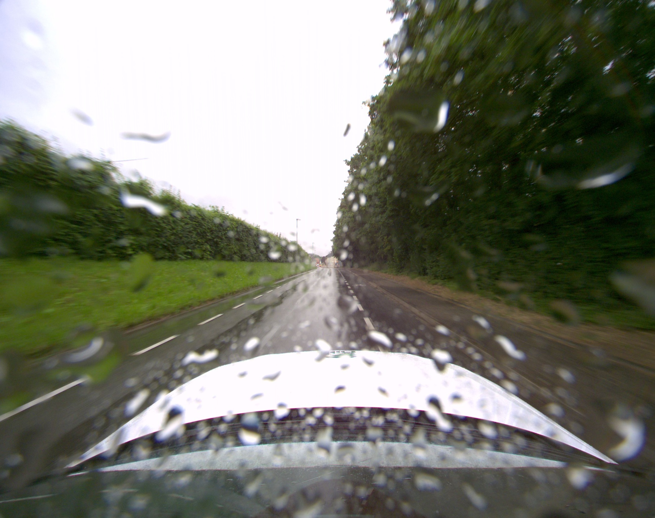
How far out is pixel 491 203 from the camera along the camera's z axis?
6.30 m

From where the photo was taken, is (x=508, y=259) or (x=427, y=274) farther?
(x=427, y=274)

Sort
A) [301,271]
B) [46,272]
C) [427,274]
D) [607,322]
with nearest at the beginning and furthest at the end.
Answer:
1. [607,322]
2. [46,272]
3. [427,274]
4. [301,271]

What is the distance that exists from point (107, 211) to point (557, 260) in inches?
519

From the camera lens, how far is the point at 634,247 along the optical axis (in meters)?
4.22

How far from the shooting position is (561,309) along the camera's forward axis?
5.17 m

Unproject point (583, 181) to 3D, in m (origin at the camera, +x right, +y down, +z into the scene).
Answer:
(4.97, -1.48, 4.84)

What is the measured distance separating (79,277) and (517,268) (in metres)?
11.5

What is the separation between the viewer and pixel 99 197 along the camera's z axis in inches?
320

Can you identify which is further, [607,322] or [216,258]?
[216,258]

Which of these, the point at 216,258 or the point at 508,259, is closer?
the point at 508,259

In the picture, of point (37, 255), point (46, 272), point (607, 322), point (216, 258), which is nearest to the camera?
point (607, 322)

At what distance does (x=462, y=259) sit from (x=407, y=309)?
3.64 metres

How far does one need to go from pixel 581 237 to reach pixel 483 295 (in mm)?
3389

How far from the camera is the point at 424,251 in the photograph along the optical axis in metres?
13.8

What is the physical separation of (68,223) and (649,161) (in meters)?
13.0

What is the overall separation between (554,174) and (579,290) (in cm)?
246

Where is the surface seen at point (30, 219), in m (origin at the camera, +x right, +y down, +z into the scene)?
(-7.97, -1.00, 6.48)

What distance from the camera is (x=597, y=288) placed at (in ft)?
15.4

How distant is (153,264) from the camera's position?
9.54 m

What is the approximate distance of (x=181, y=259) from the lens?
524 inches

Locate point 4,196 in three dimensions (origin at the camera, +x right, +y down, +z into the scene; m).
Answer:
(-7.81, -1.44, 5.84)

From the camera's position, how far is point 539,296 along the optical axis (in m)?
5.98
